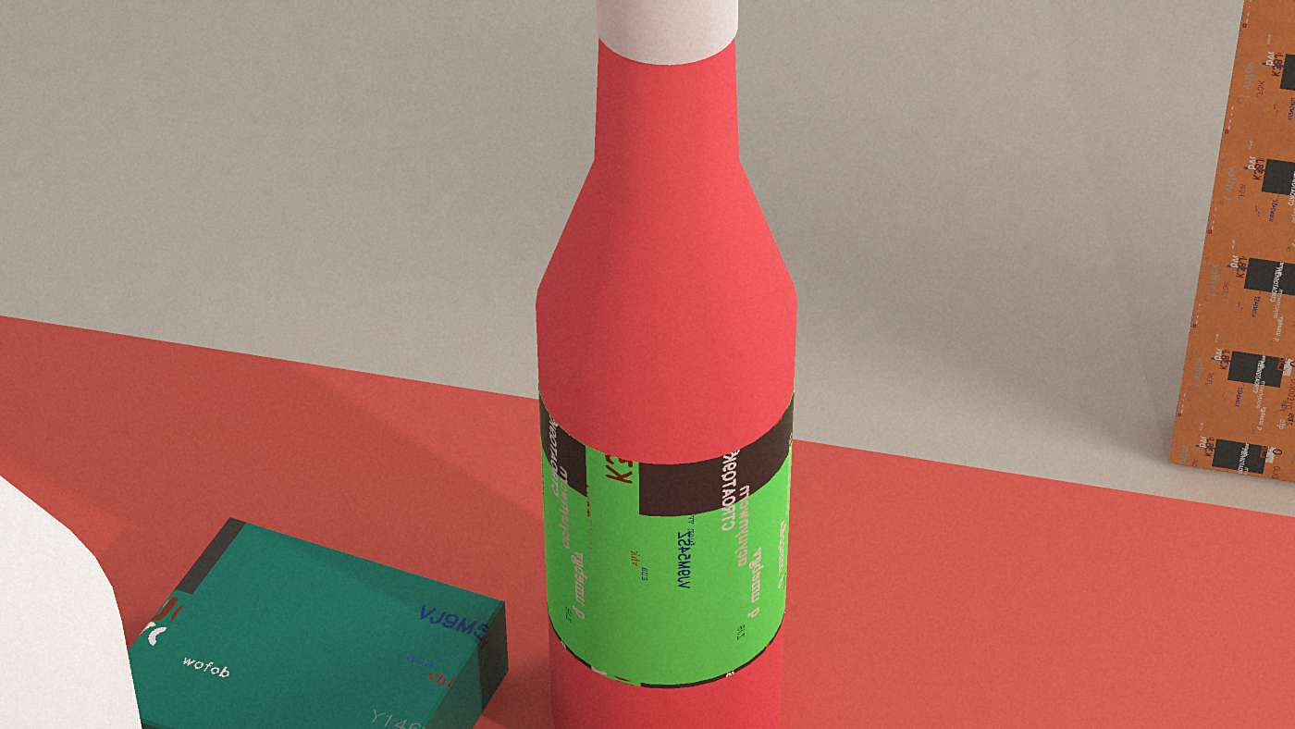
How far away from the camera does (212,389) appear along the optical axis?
32.04 inches

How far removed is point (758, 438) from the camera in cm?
62.7

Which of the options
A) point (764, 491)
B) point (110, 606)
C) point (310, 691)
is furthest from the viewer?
point (310, 691)

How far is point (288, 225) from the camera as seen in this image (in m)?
2.277

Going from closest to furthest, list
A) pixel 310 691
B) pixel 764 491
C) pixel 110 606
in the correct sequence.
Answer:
pixel 110 606, pixel 764 491, pixel 310 691

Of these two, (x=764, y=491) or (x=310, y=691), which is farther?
(x=310, y=691)

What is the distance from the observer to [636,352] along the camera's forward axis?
60.3 centimetres

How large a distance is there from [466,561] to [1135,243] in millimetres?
1569

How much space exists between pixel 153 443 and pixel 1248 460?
1.368m

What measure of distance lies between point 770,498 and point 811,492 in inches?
5.37

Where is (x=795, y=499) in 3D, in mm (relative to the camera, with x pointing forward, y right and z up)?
(777, 42, -38)

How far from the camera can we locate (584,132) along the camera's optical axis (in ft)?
7.785

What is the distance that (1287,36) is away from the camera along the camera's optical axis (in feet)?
5.872

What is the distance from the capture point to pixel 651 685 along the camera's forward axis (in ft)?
2.196

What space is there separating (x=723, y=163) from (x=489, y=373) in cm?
155.2

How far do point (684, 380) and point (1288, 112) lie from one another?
1303 mm

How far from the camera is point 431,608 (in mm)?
707

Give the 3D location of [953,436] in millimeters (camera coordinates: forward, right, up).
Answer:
(2078, 232, -54)

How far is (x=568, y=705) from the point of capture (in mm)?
693

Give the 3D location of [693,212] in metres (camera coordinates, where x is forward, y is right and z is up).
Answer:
(0.591, 0.010, 0.033)

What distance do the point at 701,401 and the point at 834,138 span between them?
1.774 m

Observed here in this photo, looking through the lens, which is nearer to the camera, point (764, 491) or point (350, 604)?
point (764, 491)
